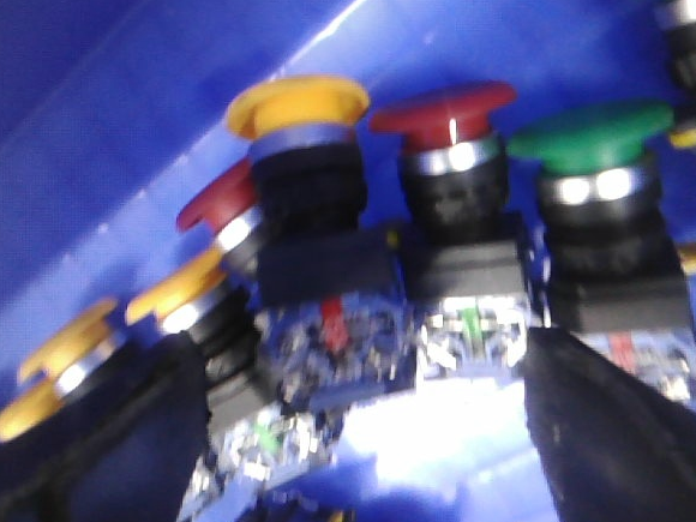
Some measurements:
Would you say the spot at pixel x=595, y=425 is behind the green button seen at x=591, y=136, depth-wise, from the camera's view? no
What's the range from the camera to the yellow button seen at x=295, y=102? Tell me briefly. 6.1 inches or so.
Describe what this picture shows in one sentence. Several push buttons with yellow, red and green caps sit crowded together on a blue surface, with dark gripper fingers at the lower left and right.
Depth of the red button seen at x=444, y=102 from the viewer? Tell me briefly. 5.6 inches.
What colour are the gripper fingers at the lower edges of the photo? The gripper fingers are black.
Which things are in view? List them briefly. Yellow, red and green push buttons, a blue surface, black gripper fingers
